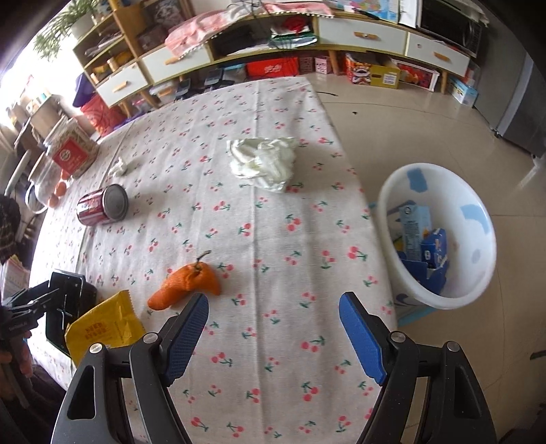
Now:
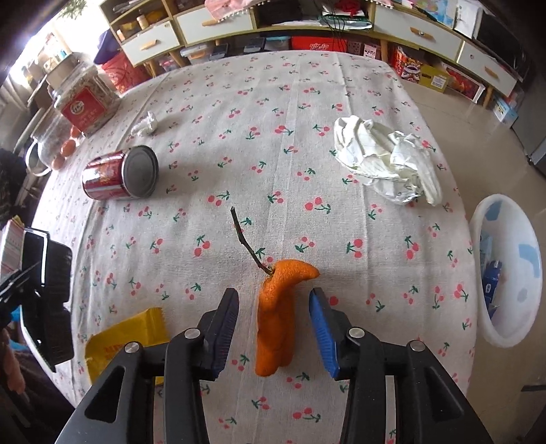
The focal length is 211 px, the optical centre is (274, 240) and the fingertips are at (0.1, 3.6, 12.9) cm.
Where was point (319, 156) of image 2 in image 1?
[226, 173]
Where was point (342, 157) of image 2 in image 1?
[233, 170]
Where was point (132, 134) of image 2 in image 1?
[109, 175]
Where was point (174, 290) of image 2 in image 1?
[138, 276]
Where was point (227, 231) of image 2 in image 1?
[168, 233]
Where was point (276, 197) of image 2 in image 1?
[197, 206]
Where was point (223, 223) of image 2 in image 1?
[166, 229]
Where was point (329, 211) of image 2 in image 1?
[229, 209]
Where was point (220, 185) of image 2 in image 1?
[165, 205]
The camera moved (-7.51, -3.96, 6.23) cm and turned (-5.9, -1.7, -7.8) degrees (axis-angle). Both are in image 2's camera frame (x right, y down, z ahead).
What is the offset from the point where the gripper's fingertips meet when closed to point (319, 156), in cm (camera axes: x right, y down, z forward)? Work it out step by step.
Same point in image 1: (226, 173)
Lens distortion: too large to triangulate
Estimated depth ≈ 16.5 cm
Right of the camera ≈ 3.8 cm
Down from the camera ≈ -7.0 cm
From the fingertips = (right, down, depth) - fingertips = (3.8, -7.0, 16.5) - (0.1, 3.6, 12.9) = (3.7, -10.6, 3.6) cm
Is that point where the fingertips would close? no
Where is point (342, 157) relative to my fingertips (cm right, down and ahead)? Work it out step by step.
Same point in image 1: (233, 170)
Lens distortion: too large to triangulate
Estimated depth ≈ 14.2 cm
Right of the camera ≈ 5.0 cm
Down from the camera ≈ -6.1 cm
From the fingertips = (right, down, depth) - fingertips = (5.0, -6.1, 14.2) - (0.1, 3.6, 12.9) = (4.9, -9.7, 1.3) cm
Is that point where the fingertips would close? no
